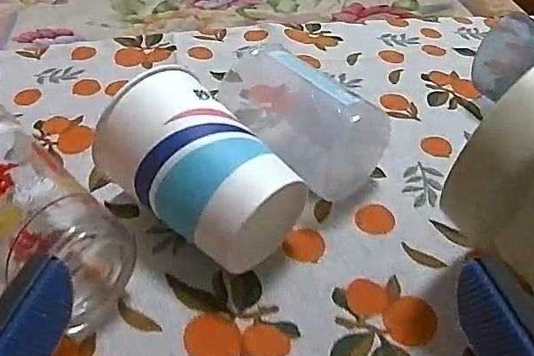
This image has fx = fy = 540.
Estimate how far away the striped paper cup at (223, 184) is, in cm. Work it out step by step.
Actual size ≈ 9.8 cm
Edge pixels: (115, 97), (285, 234)
Size in the image = √((285 − 115)² + (234 − 97)²) = 218 px
Distance from the camera = focal length × actual size ÷ size in the image = 540 × 9.8 ÷ 218 = 24.3 cm
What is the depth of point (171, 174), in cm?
22.2
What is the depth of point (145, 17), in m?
1.074
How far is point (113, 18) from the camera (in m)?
1.062
